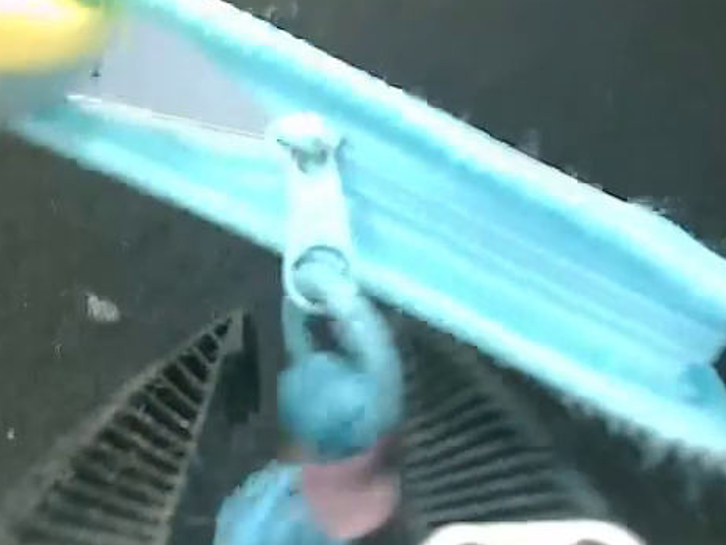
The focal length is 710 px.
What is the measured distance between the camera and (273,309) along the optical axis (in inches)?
10.57

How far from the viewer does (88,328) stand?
0.27m

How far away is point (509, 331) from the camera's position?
0.12 meters

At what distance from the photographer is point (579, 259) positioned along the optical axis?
0.376 ft

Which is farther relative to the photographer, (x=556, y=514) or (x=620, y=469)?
(x=620, y=469)

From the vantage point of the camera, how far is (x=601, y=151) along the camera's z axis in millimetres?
307

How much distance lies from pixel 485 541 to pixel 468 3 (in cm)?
34.1

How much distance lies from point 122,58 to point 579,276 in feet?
0.27

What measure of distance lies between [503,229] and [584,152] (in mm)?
210

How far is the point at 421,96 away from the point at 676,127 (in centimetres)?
11.1

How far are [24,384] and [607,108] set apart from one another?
0.875 feet

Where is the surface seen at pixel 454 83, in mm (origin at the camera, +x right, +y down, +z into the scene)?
(43, -90, 337)

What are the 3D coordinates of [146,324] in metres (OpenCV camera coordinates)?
(-0.082, 0.020, 0.266)

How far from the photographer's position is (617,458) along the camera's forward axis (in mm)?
231

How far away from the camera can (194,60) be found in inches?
4.54

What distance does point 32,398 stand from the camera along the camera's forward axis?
0.25 m

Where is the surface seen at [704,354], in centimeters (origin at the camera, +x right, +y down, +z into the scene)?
(5.4, 1.3, 11.8)

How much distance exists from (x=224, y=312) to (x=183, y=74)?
0.527 ft

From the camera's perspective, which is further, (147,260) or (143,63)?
(147,260)

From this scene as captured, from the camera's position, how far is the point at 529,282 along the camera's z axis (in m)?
0.12
